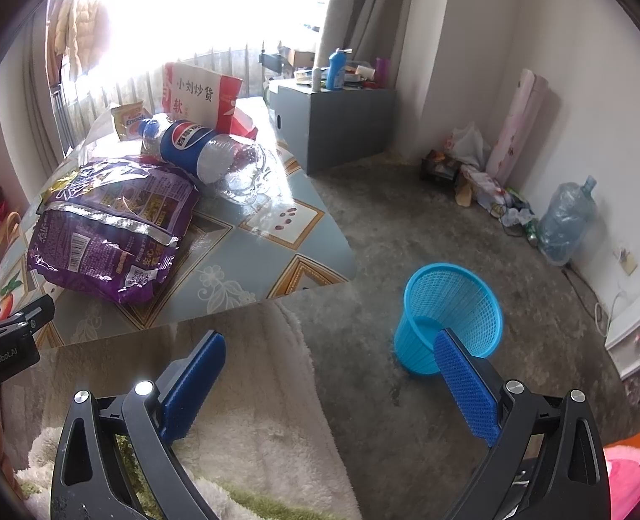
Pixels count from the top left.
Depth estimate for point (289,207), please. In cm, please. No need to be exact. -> Roughly 26 centimetres from the viewpoint.
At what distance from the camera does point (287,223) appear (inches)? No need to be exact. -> Looks like 10 inches.
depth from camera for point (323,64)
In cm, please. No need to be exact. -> 110 centimetres from the camera.
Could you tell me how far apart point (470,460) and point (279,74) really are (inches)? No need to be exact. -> It comes to 87 inches.
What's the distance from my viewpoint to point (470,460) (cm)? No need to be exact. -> Approximately 42 centimetres.
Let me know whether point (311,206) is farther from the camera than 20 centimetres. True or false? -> true
